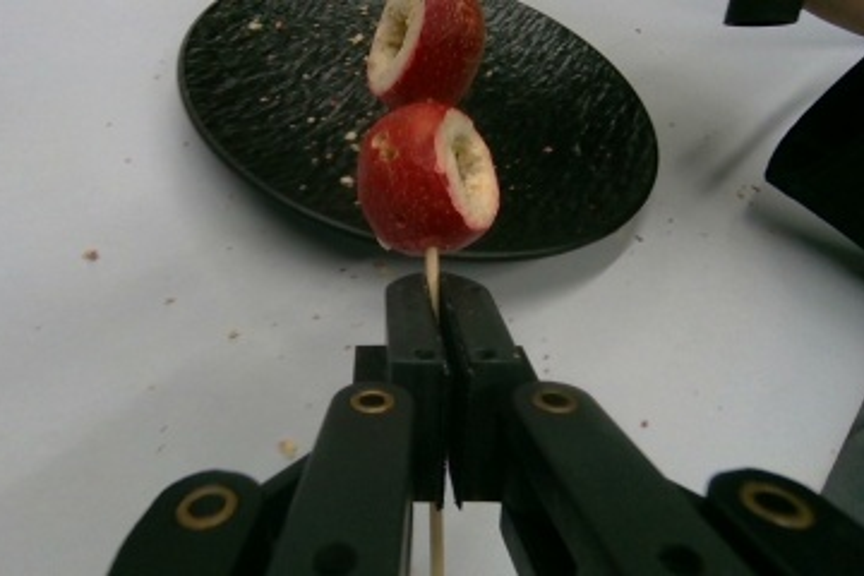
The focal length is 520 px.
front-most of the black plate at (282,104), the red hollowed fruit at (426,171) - The red hollowed fruit.
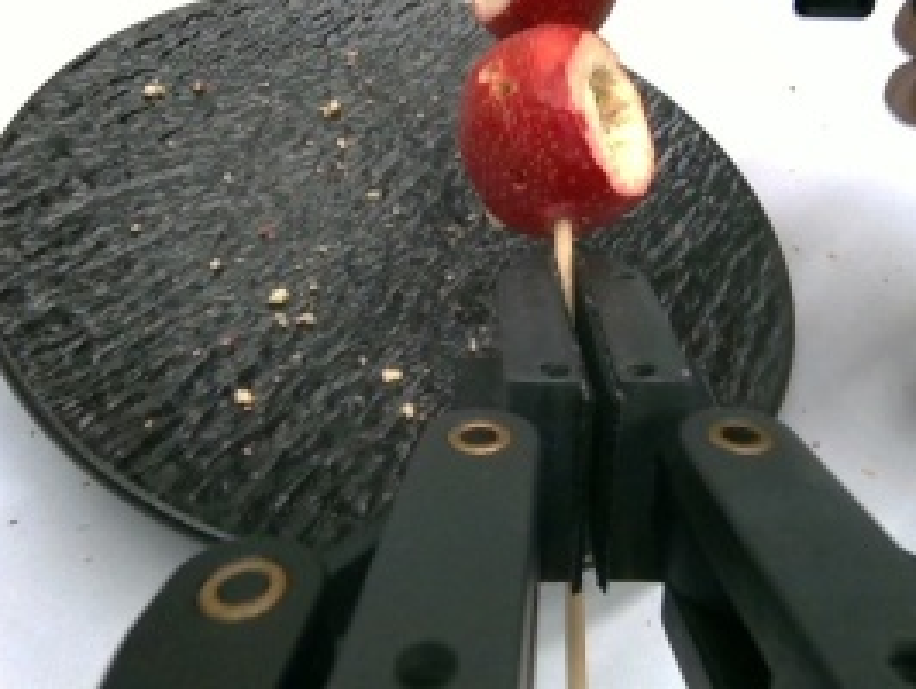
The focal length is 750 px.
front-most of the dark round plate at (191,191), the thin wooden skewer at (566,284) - The thin wooden skewer.
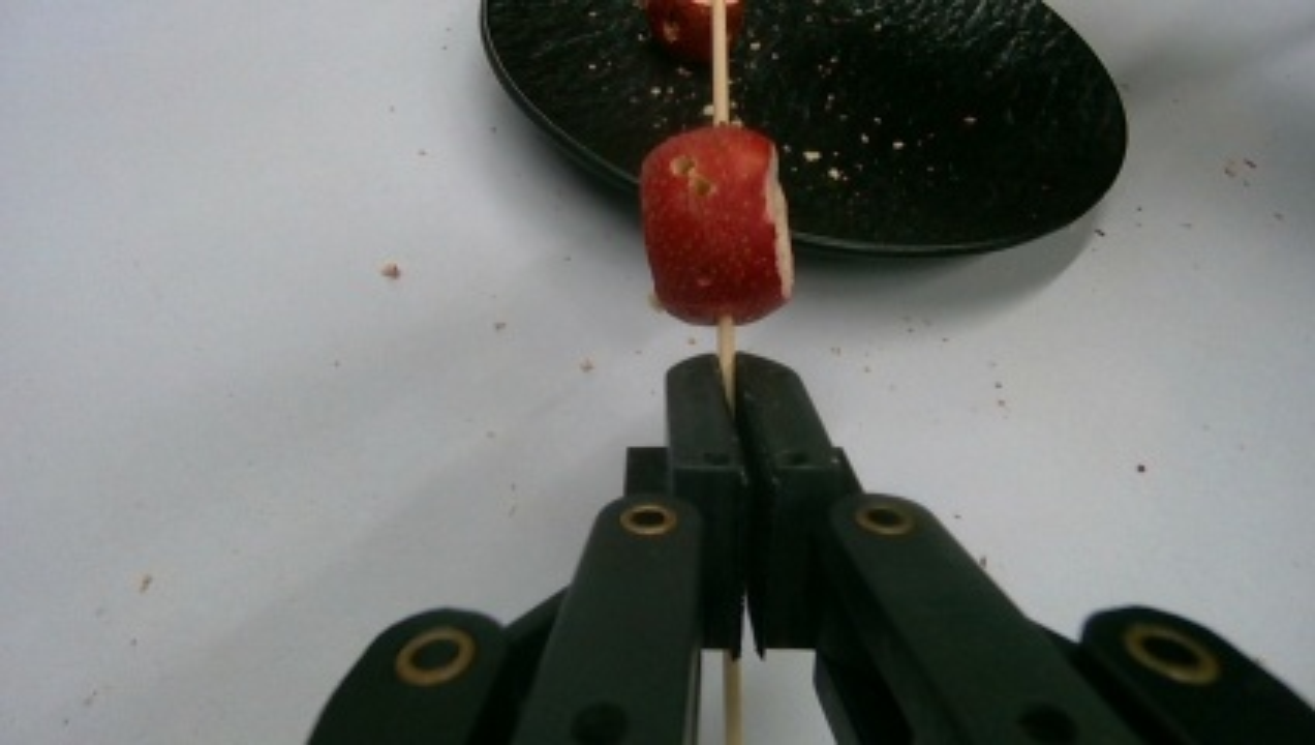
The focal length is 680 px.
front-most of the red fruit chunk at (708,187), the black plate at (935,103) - The red fruit chunk.
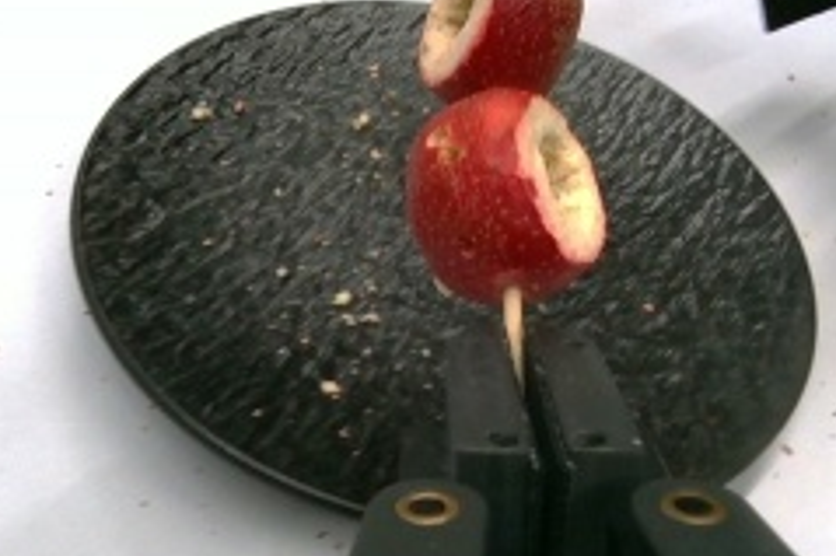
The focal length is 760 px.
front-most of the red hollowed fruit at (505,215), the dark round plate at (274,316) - The red hollowed fruit.
